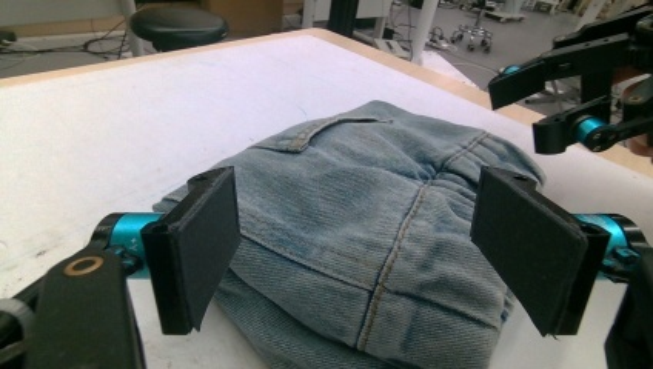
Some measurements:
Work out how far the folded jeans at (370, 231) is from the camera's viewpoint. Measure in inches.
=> 5.3 inches
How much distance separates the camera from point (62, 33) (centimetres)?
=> 194.3 centimetres
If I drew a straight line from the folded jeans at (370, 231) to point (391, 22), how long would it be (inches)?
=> 127.0 inches
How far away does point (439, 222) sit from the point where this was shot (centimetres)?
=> 13.7 centimetres
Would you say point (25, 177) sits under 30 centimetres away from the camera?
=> yes
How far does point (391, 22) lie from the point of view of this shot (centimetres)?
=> 295.6 centimetres
